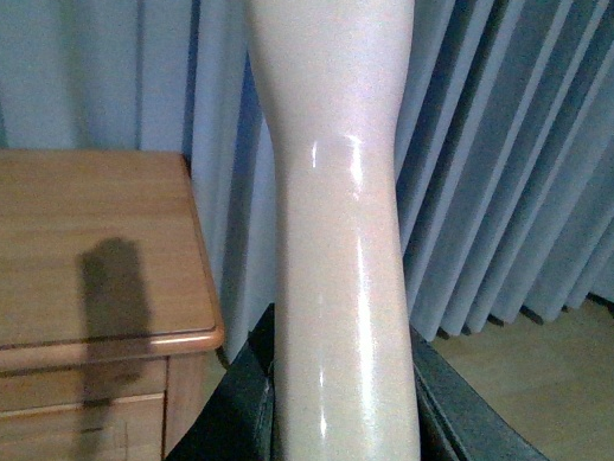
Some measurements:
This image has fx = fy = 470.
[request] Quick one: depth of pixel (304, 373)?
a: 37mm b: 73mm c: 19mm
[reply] b: 73mm
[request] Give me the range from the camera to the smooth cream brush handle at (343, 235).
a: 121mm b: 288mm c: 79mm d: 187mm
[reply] c: 79mm
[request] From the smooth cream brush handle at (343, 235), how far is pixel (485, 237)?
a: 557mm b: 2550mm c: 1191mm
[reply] c: 1191mm
